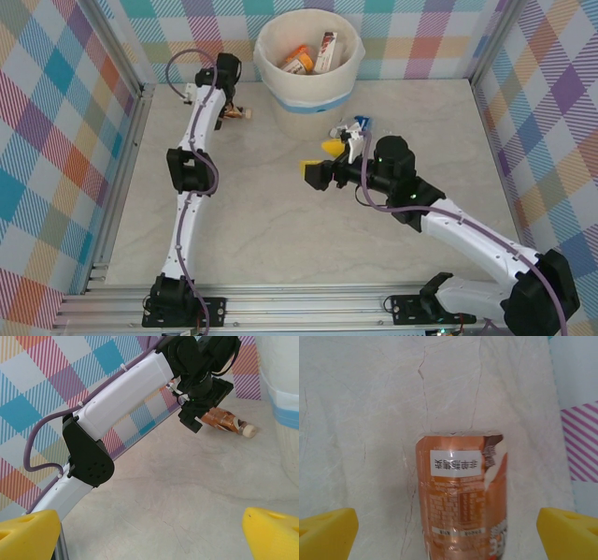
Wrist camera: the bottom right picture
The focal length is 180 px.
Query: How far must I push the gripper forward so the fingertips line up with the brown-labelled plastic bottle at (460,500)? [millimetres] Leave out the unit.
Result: 7
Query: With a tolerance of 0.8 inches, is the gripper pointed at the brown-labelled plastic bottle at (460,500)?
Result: yes
